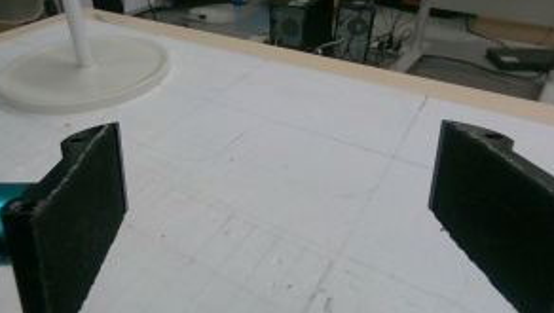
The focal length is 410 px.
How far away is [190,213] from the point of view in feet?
1.003

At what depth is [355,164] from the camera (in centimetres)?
36.1

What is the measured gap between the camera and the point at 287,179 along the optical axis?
34.2 cm

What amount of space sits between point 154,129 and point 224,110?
0.076 m

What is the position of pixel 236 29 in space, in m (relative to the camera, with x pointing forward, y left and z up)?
(2.584, 0.264, 0.815)

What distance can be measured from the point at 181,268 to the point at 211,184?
8.3 centimetres

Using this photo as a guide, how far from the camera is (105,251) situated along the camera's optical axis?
3.37 inches

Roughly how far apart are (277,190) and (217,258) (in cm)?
8.1

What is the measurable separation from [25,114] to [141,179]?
0.184m

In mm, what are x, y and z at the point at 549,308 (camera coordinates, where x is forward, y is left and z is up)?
(75, -45, -25)

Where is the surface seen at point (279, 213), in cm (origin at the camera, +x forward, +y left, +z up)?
(31.0, -0.1, -4.2)

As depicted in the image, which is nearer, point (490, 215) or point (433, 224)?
point (490, 215)

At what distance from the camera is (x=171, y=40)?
58.7 cm

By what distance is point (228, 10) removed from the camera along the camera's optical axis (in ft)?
9.494

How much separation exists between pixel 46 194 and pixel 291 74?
452 mm

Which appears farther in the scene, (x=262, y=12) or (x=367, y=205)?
(x=262, y=12)

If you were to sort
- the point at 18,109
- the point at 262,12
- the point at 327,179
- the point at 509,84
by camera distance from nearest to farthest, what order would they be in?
the point at 327,179 < the point at 18,109 < the point at 509,84 < the point at 262,12

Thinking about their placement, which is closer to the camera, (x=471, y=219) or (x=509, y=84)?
(x=471, y=219)

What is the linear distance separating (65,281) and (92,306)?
0.198 m

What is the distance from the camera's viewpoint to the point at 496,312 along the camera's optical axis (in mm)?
253

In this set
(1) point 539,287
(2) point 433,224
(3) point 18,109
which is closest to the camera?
(1) point 539,287

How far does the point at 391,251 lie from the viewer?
0.285 meters

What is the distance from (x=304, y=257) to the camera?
278 millimetres
